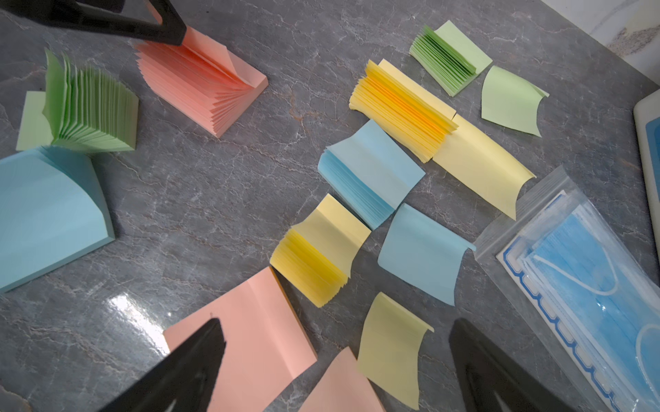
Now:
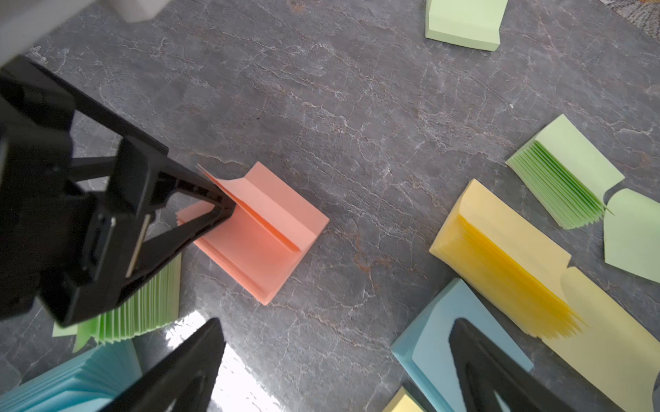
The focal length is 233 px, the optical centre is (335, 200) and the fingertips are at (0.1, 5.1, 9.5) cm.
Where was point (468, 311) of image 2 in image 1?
[376, 141]
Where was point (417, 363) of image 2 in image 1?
[330, 151]
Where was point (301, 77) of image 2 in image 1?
out of view
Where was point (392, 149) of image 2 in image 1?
[320, 39]
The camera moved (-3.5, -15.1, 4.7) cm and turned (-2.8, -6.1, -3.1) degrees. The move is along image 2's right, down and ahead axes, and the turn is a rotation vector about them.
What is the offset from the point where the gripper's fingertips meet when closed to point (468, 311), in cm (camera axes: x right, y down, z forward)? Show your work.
In image 1: (376, 141)
Lens distortion: small
Without the rotation = (376, 141) rotated by (2.8, 6.1, 3.1) degrees = (407, 130)
Shift in y = 130 − 311 = -181 px
Pixels from centre = 130 − 200 = -70 px
Depth = (focal length × move down − pixels from centre × move ahead) / shift = (233 × (-15.1) − (-70) × 4.7) / (-181) = (-3518.3 − (-329)) / (-181) = -3189.3 / (-181) = 17.6 cm
Right of the camera ≈ 10.0 cm
Down from the camera ≈ 7.8 cm
Offset = (right, down, depth) − fingertips = (10.0, 7.8, 17.6) − (0.1, 5.1, 9.5) = (9.9, 2.7, 8.1) cm
Between the fingers? no
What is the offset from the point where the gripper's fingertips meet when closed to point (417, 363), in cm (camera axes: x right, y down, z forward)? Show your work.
In image 1: (330, 151)
Lens distortion: small
Without the rotation = (330, 151) rotated by (2.8, 6.1, 3.1) degrees = (358, 139)
Shift in y = 139 − 363 = -224 px
Pixels from centre = 139 − 200 = -61 px
Depth = (focal length × move down − pixels from centre × move ahead) / shift = (233 × (-15.1) − (-61) × 4.7) / (-224) = (-3518.3 − (-286.7)) / (-224) = -3231.6 / (-224) = 14.4 cm
Right of the camera ≈ 5.0 cm
Down from the camera ≈ 9.4 cm
Offset = (right, down, depth) − fingertips = (5.0, 9.4, 14.4) − (0.1, 5.1, 9.5) = (4.9, 4.3, 4.9) cm
Between the fingers? no
